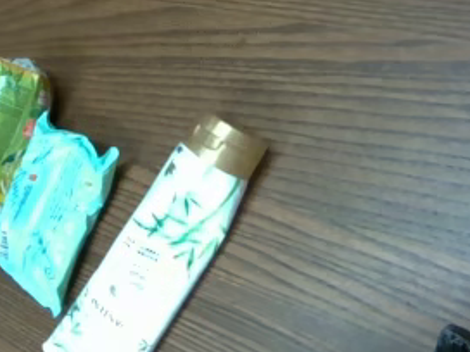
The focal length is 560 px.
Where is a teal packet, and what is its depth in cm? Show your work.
Position in the image: (59, 190)
Edges: (19, 284), (83, 137)
Apparent size = sqrt((83 - 19)**2 + (284 - 137)**2) = 160 px
Physical size ~ 12.1 cm
Depth = focal length * physical size / apparent size = 560 * 12.1 / 160 = 42.4 cm
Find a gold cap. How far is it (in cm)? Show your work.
Position in the image: (232, 150)
Edges: (194, 131), (258, 163)
Apparent size = sqrt((258 - 194)**2 + (163 - 131)**2) = 72 px
Physical size ~ 4.5 cm
Depth = focal length * physical size / apparent size = 560 * 4.5 / 72 = 35.0 cm
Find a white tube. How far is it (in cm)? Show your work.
Position in the image: (101, 344)
Edges: (114, 243), (192, 287)
Apparent size = sqrt((192 - 114)**2 + (287 - 243)**2) = 90 px
Physical size ~ 5.7 cm
Depth = focal length * physical size / apparent size = 560 * 5.7 / 90 = 35.5 cm
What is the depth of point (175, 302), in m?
0.355
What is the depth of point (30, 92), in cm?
41.5
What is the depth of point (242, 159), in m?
0.338
